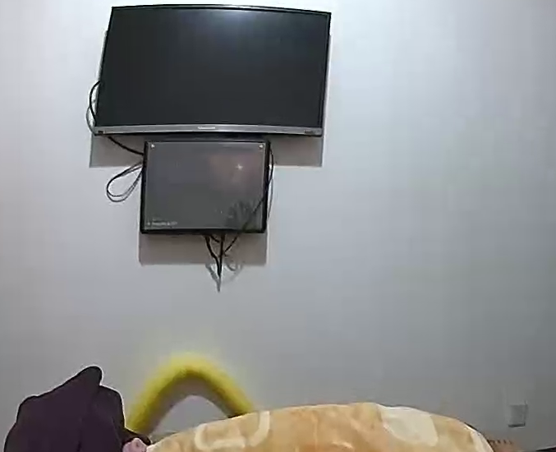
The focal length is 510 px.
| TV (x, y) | (213, 71) |
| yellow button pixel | not in this picture |
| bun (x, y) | bun not found |
